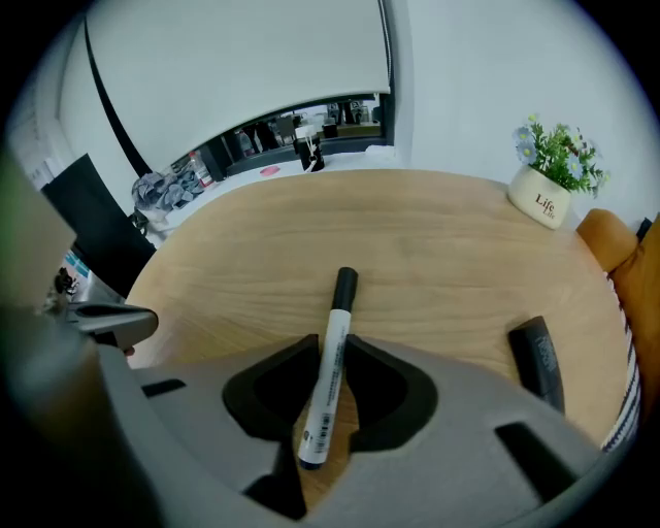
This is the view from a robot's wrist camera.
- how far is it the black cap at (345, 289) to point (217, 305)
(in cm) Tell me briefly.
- I'd say 14 cm.
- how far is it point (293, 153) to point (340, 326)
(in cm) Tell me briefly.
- I'd say 81 cm.
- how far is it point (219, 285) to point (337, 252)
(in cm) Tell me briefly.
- I'd say 15 cm.
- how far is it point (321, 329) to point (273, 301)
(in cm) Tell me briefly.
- I'd say 5 cm.
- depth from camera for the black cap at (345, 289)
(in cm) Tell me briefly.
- Close to 13 cm.
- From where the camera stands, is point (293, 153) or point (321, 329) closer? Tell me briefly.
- Point (321, 329) is closer to the camera.
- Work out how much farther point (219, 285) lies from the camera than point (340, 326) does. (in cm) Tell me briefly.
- Something like 5 cm.
